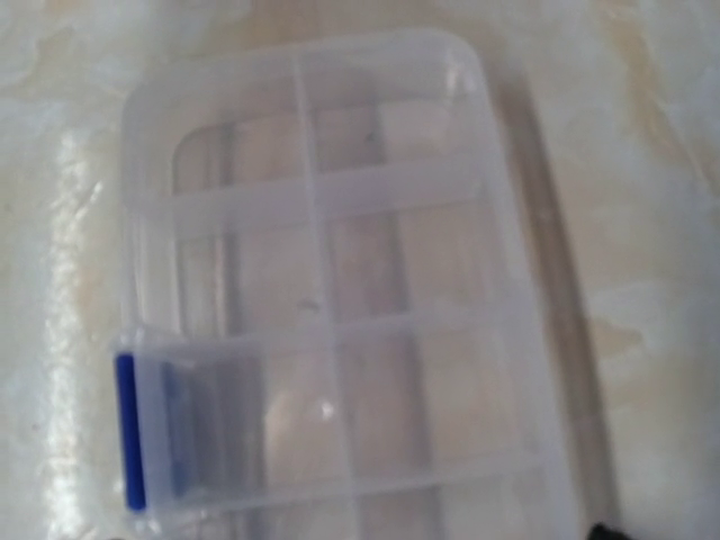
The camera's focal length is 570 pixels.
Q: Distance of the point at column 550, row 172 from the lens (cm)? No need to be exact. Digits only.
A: 11
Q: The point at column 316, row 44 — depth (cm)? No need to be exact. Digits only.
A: 12
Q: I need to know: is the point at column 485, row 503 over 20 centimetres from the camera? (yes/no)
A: no
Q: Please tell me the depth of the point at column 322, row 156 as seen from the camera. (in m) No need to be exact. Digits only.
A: 0.12
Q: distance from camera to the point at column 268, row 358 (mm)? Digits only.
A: 108
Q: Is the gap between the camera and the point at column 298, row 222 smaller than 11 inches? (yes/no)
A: yes
